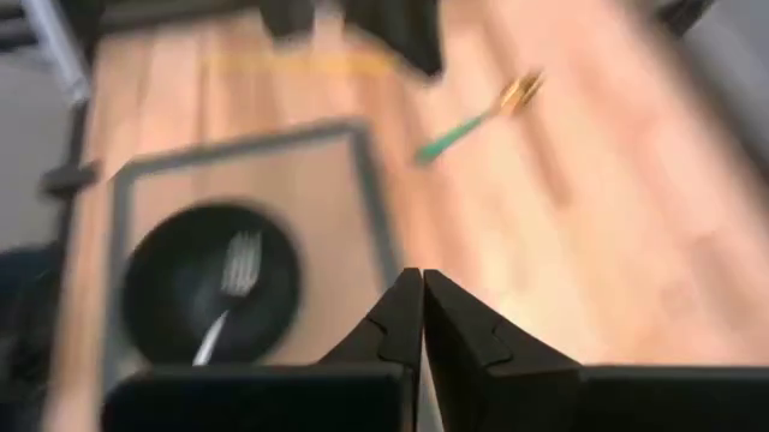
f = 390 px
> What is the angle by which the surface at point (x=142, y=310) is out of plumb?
29 deg
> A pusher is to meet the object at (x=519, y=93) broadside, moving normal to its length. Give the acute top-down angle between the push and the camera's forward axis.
39 deg
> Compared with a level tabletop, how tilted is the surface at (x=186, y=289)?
35 deg
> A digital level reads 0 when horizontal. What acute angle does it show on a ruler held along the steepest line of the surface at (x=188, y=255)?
56 deg
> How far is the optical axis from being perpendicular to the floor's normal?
66 deg
